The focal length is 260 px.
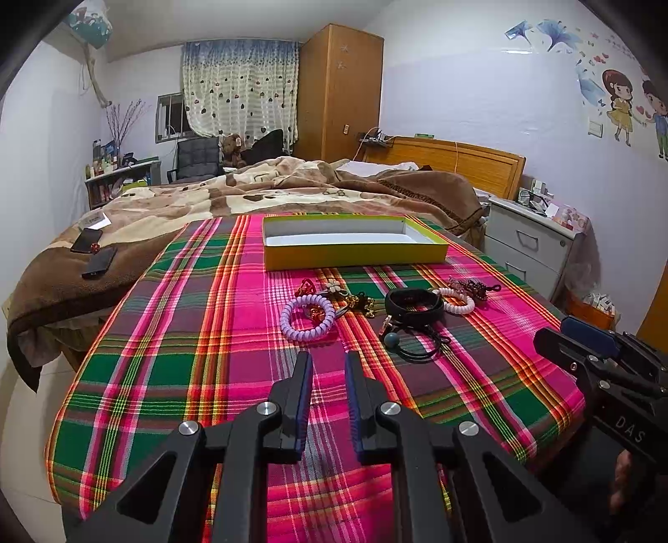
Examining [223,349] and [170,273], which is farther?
[170,273]

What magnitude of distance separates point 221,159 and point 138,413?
2.71m

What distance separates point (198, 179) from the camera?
6.260 feet

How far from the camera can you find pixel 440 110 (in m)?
1.36

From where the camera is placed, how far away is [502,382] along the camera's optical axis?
175 mm

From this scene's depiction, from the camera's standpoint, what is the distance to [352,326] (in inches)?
9.33

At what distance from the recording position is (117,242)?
0.53 meters

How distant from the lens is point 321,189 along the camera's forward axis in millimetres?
1138

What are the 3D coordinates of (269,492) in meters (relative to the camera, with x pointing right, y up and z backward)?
(-0.033, -0.108, -0.104)

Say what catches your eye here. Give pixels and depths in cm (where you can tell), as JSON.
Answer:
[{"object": "white coil bracelet", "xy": [455, 300]}, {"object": "shallow yellow box", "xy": [355, 251], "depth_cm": 33.7}, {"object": "plaid tablecloth", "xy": [167, 355], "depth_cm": 18.0}, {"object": "lilac coil bracelet", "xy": [308, 318]}, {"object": "black wristband", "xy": [413, 302], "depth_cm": 27.3}, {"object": "dark bead", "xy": [391, 340], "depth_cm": 21.1}]

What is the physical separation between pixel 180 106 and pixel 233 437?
3015mm

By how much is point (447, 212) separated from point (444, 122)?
1.02m

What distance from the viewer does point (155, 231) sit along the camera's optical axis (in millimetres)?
611

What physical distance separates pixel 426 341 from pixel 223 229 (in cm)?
41.7

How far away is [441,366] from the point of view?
19.5 cm

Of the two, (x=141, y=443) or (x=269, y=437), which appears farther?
(x=141, y=443)

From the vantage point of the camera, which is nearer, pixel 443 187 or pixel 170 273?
pixel 170 273

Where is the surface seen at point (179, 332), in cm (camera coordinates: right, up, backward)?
(-14.0, -3.7, -20.5)
